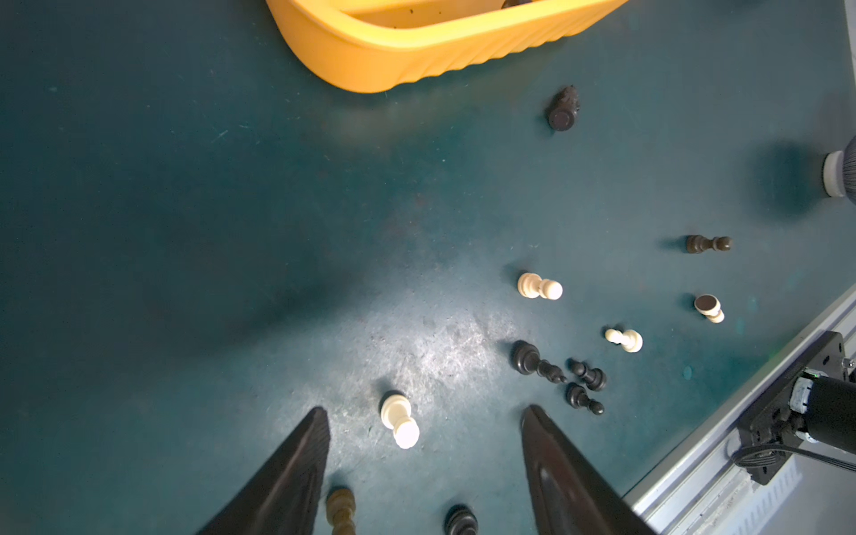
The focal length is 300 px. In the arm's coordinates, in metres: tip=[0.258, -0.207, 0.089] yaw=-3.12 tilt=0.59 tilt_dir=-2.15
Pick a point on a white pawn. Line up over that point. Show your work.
White pawn: pixel (397, 418)
Spot straight below the gripper: (375, 358)
Offset right in the picture ~ 0.009 m
Offset up in the picture ~ -0.027 m
Picture right, in the arm's axes = (cos(yaw), sin(yaw)) = (cos(-3.12), sin(-3.12)) = (-1.000, -0.022)
Picture up, in the arm's axes = (-sin(yaw), cos(yaw)) = (0.022, -1.000)
Move = offset right * picture right + offset up * picture up = 0.009 * (-1.000, -0.022) + (-0.027) * (0.022, -1.000) = (-0.010, 0.027) m
Target = tip + move = (0.258, -0.207) + (-0.010, 0.027) = (0.248, -0.180) m
Distance to move = sqrt((-0.010)**2 + 0.027**2) = 0.029 m
Lined up before the move (within 0.02 m)? 0.029 >= 0.02, so no
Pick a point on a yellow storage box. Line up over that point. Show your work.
Yellow storage box: pixel (372, 45)
Spot straight below the gripper: (375, 358)
Offset right in the picture ~ -0.012 m
Offset up in the picture ~ 0.120 m
Picture right, in the arm's axes = (cos(yaw), sin(yaw)) = (cos(-3.12), sin(-3.12)) = (-1.000, -0.022)
Picture up, in the arm's axes = (-sin(yaw), cos(yaw)) = (0.022, -1.000)
Move = offset right * picture right + offset up * picture up = -0.012 * (-1.000, -0.022) + 0.120 * (0.022, -1.000) = (0.015, -0.120) m
Target = tip + move = (0.258, -0.207) + (0.015, -0.120) = (0.273, -0.327) m
Distance to move = sqrt(0.015**2 + (-0.120)**2) = 0.121 m
Lined up before the move (within 0.02 m)? 0.121 >= 0.02, so no
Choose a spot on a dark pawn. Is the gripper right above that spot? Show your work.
Dark pawn: pixel (700, 244)
Spot straight below the gripper: (375, 358)
Offset right in the picture ~ 0.273 m
Offset up in the picture ~ 0.063 m
Picture right, in the arm's axes = (cos(yaw), sin(yaw)) = (cos(-3.12), sin(-3.12)) = (-1.000, -0.022)
Picture up, in the arm's axes = (-sin(yaw), cos(yaw)) = (0.022, -1.000)
Move = offset right * picture right + offset up * picture up = 0.273 * (-1.000, -0.022) + 0.063 * (0.022, -1.000) = (-0.272, -0.069) m
Target = tip + move = (0.258, -0.207) + (-0.272, -0.069) = (-0.014, -0.276) m
Distance to move = sqrt((-0.272)**2 + (-0.069)**2) = 0.281 m
Lined up (within 0.02 m)? 0.281 >= 0.02, so no
